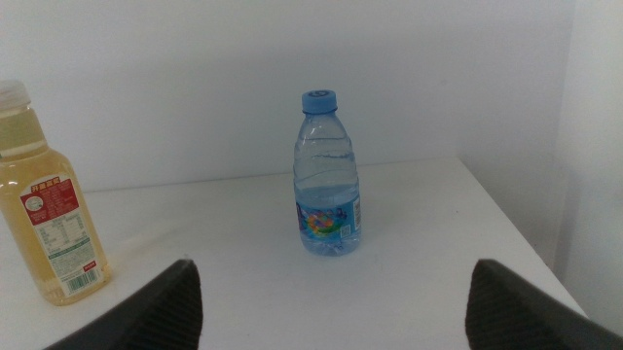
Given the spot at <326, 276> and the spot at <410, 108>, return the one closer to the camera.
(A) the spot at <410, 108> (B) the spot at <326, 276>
(B) the spot at <326, 276>
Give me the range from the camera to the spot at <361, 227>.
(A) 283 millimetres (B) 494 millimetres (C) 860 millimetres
(B) 494 millimetres
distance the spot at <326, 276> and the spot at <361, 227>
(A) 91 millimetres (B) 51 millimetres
(A) 91 millimetres
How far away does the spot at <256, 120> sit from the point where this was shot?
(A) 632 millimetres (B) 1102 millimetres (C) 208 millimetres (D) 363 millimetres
(A) 632 millimetres
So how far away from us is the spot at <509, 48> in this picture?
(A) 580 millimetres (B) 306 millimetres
(A) 580 millimetres
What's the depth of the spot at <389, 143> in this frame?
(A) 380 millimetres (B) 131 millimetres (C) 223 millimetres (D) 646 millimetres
(D) 646 millimetres
